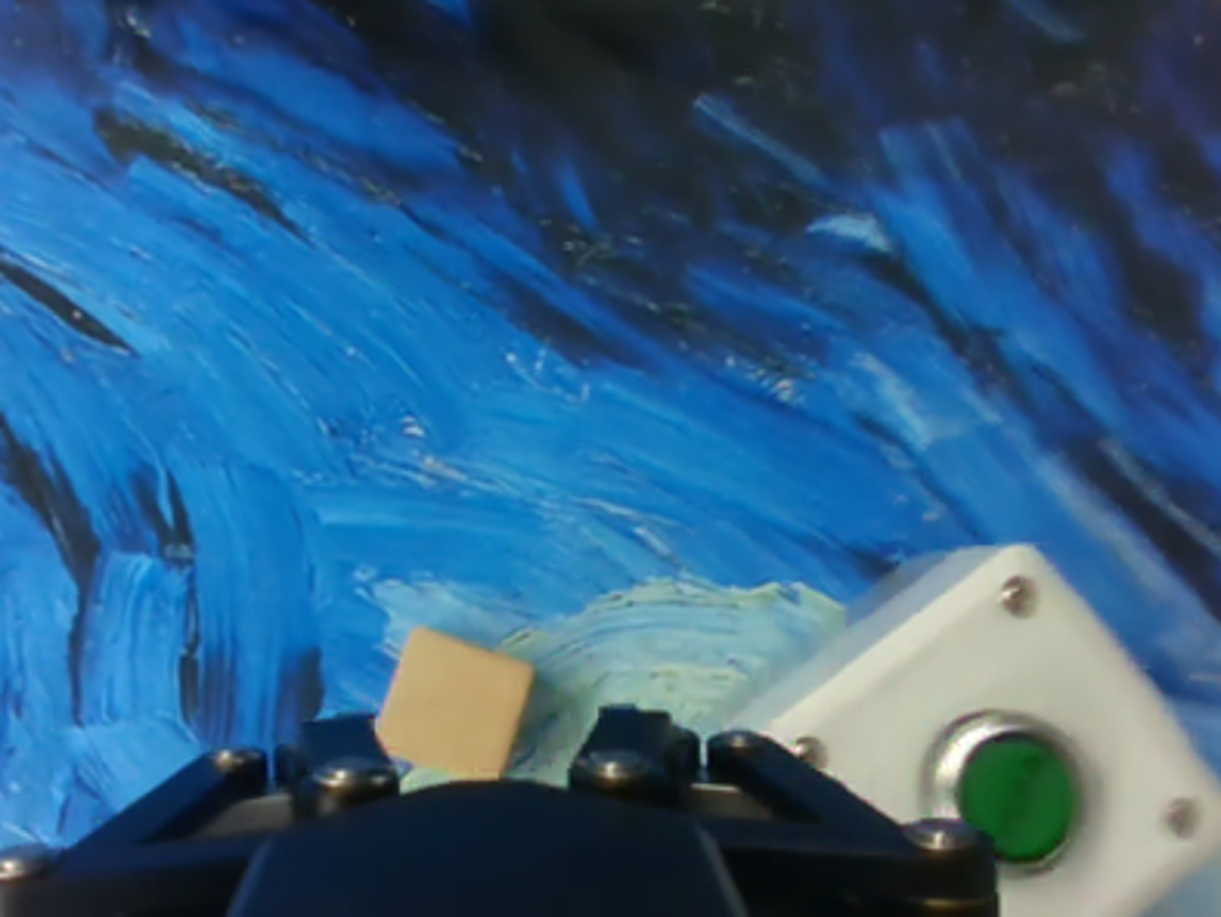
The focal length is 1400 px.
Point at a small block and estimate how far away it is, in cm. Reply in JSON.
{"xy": [447, 726], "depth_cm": 31.4}
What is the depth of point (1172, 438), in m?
0.354
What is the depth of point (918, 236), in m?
0.363
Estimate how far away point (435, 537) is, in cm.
35.0
